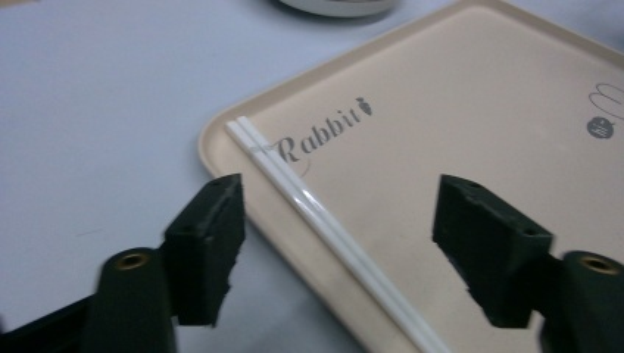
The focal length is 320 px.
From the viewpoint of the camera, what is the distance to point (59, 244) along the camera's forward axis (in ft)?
0.527

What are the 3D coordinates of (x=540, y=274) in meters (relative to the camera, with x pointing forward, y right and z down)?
(0.069, 0.050, 0.021)

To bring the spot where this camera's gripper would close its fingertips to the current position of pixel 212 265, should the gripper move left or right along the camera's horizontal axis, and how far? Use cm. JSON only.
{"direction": "left", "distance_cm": 3.3}

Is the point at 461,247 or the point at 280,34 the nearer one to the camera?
the point at 461,247

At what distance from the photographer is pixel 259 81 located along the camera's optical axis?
0.832 feet

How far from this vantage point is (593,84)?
29.0cm

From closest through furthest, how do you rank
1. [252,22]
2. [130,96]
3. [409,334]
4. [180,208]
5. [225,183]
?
1. [225,183]
2. [409,334]
3. [180,208]
4. [130,96]
5. [252,22]

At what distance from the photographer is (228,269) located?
8.3 centimetres

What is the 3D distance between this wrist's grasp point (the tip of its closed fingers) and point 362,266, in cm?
6.9

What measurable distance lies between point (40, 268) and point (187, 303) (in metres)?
0.133

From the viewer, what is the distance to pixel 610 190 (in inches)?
8.41

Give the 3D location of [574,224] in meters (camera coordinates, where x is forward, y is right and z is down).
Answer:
(0.195, 0.163, 0.030)

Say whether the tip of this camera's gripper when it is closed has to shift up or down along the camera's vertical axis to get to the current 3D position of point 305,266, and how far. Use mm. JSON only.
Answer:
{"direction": "down", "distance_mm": 40}

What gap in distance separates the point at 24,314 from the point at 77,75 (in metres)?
0.177

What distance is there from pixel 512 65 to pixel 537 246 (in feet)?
0.973

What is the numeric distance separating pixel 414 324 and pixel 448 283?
0.030 meters

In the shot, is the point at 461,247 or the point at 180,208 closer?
the point at 461,247

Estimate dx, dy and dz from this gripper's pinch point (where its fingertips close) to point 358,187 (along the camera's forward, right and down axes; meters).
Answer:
(0.084, 0.019, 0.001)

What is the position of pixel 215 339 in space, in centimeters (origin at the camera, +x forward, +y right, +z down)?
(14.1, -4.2, 7.3)

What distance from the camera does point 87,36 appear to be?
271 mm

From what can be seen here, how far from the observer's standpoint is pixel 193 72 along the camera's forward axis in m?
0.254

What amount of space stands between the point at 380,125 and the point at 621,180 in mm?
171

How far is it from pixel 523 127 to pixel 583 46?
164mm

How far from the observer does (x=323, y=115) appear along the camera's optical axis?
23.3cm

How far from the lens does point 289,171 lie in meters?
0.200

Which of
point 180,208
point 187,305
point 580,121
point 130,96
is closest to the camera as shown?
point 187,305

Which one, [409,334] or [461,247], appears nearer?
[461,247]
